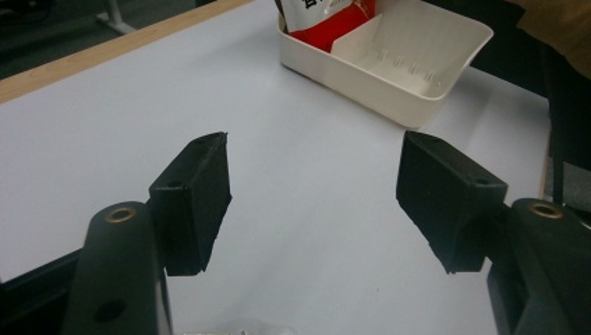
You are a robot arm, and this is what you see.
1. Has point x=7, y=208 got more than 10 cm of space between it and the camera?
A. No B. Yes
B.
2. Pick the farther one: point x=38, y=60 or point x=416, y=45.
A. point x=38, y=60 B. point x=416, y=45
A.
3. depth check: point x=103, y=203 vs point x=88, y=45, which is farther
A. point x=88, y=45 B. point x=103, y=203
A.
4. I want to know how far point x=103, y=203 is from point x=38, y=60.
A. 45.5 cm B. 163.4 cm C. 86.2 cm
B.
5. How much farther from the viewer is point x=144, y=24 than point x=303, y=143?
A. 138.1 cm B. 63.5 cm
A.
